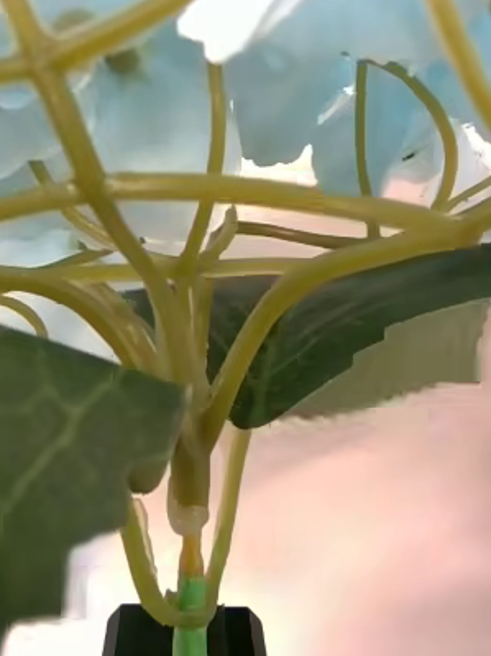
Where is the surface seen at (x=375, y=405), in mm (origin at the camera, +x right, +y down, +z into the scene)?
(40, 24, 204)

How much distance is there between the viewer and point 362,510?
0.662 ft

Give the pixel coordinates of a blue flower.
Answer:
[176, 23]

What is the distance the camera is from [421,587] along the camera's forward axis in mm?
201

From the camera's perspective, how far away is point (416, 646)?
20.0cm

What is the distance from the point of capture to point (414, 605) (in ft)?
0.66

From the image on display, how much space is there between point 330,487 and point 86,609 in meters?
0.08

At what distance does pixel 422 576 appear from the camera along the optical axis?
0.20 m

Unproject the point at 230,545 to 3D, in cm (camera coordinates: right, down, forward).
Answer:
(-0.5, 6.6, 19.8)

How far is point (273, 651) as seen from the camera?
19.8 centimetres

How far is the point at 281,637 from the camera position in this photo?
0.20 meters

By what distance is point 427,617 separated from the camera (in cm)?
20.0

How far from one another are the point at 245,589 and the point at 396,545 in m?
0.05
